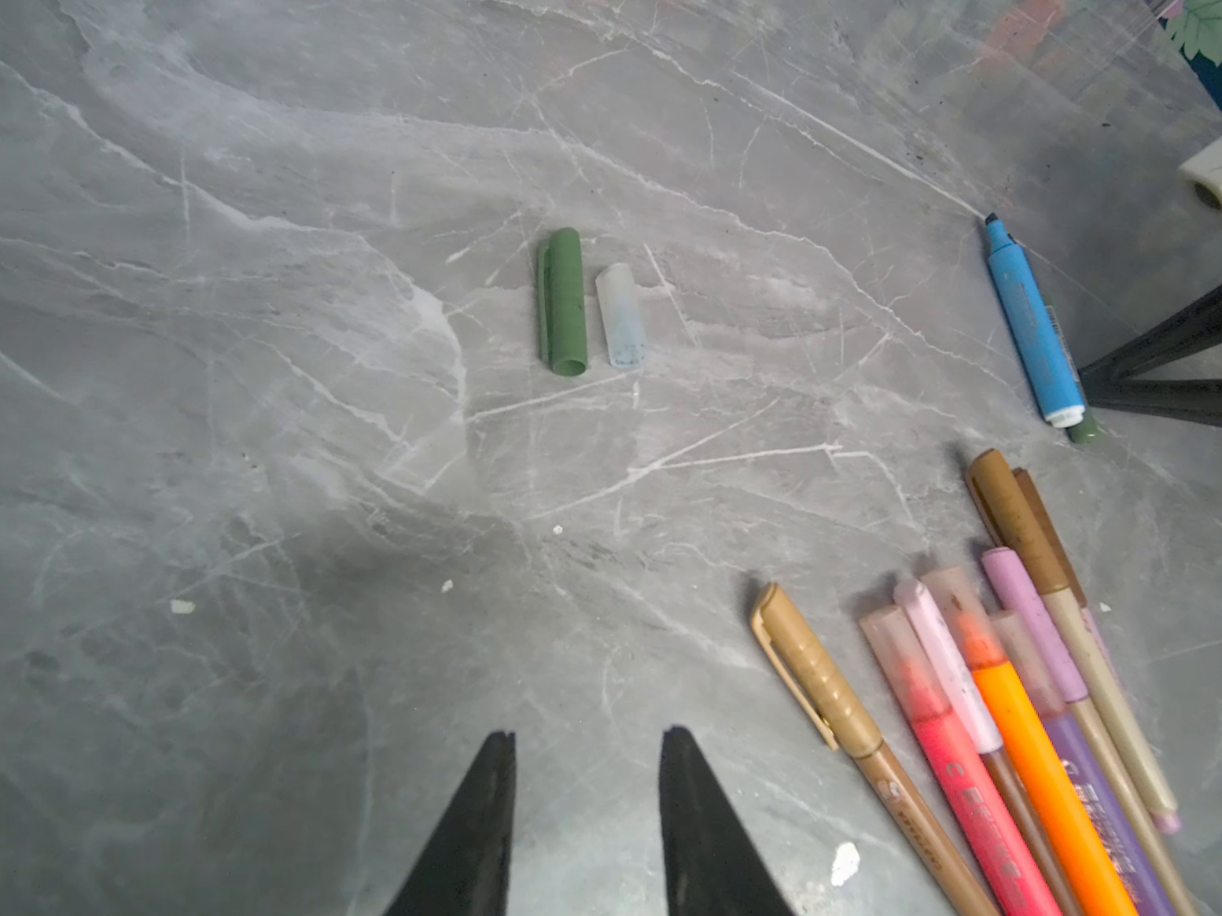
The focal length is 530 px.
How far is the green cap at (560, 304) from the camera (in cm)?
20.9
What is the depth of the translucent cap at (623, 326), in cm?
20.2
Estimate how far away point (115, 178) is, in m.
0.179
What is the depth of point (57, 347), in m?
0.157
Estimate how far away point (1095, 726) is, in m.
0.205
